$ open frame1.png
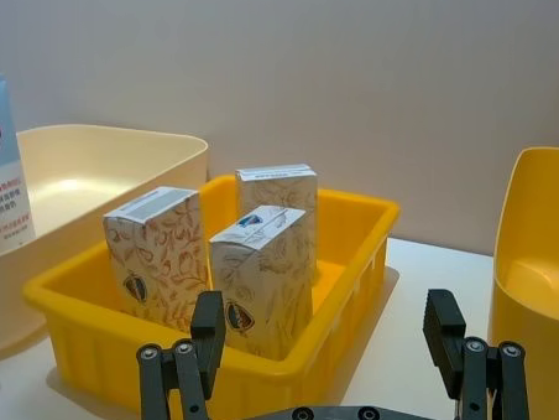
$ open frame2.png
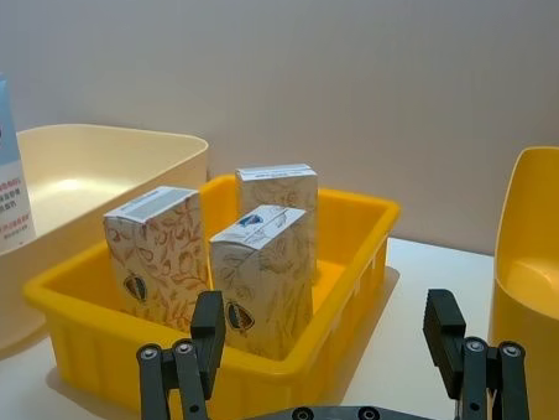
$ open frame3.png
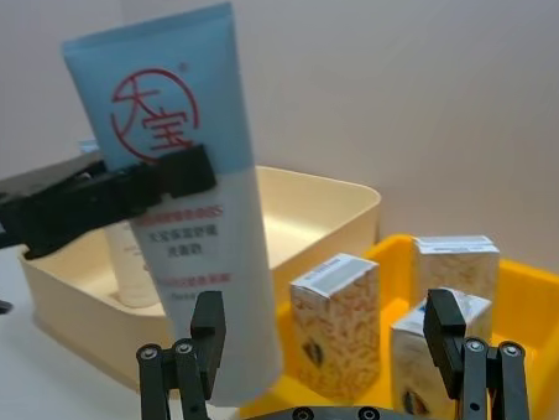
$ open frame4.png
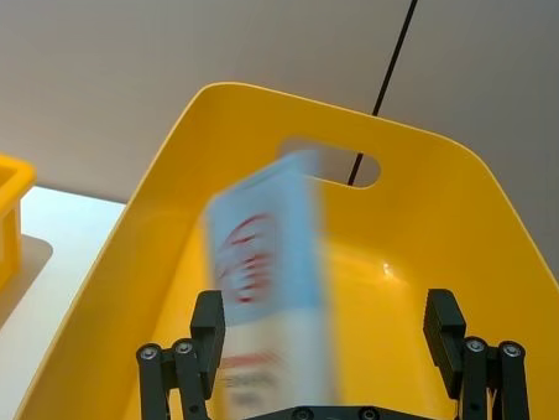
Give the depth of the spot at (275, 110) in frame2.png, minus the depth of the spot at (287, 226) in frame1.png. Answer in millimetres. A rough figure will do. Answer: 238 mm
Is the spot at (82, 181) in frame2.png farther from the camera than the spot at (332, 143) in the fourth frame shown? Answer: yes
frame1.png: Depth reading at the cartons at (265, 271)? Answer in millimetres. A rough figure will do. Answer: 275 mm
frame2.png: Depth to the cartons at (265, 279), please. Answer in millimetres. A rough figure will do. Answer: 275 mm
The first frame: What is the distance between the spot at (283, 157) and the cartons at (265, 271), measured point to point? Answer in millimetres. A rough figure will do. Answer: 288 mm
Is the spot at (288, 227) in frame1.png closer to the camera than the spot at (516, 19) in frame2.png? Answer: yes
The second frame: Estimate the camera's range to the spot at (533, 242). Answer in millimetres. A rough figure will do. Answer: 445 mm
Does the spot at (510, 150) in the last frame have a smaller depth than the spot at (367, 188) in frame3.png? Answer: yes
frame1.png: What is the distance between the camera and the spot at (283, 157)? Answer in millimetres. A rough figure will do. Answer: 548 mm
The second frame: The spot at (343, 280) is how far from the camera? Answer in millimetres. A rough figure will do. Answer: 303 mm
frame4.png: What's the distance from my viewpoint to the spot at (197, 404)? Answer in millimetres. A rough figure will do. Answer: 133 mm
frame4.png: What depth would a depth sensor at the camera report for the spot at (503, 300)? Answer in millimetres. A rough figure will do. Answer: 279 mm
